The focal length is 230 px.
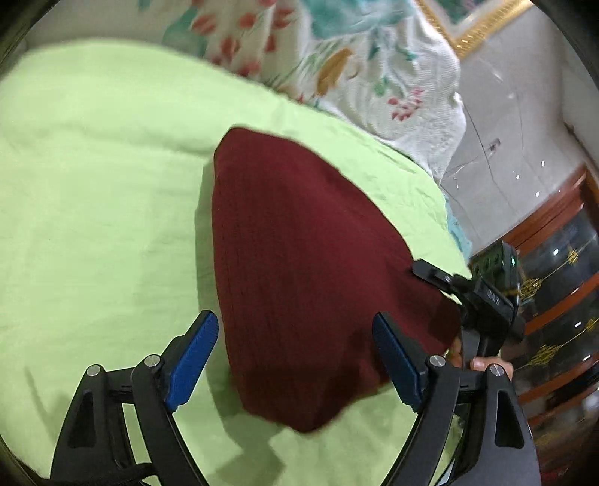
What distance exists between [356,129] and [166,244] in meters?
0.449

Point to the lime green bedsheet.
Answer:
[93,186]

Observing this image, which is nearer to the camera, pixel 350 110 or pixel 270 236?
pixel 270 236

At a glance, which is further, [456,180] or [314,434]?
[456,180]

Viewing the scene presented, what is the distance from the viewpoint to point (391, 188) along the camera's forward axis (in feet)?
1.361

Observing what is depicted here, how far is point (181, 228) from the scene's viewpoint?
6.63 inches

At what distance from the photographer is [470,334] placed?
0.495ft

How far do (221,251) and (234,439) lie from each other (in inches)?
5.15

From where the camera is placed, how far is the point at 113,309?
0.367 feet

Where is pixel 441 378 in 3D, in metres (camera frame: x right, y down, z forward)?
(0.049, 0.042, 0.058)

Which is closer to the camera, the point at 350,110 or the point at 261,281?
the point at 261,281

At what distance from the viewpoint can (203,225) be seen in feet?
0.598

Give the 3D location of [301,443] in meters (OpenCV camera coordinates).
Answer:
(0.005, 0.144, 0.133)

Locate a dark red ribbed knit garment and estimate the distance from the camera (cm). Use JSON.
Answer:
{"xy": [299, 261], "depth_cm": 13.9}

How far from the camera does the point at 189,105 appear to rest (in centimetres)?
21.0

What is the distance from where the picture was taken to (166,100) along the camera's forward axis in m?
0.192

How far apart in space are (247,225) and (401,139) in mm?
585

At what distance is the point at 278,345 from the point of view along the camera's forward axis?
124mm

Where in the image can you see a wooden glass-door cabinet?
[562,299]

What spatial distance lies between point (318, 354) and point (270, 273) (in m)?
0.055
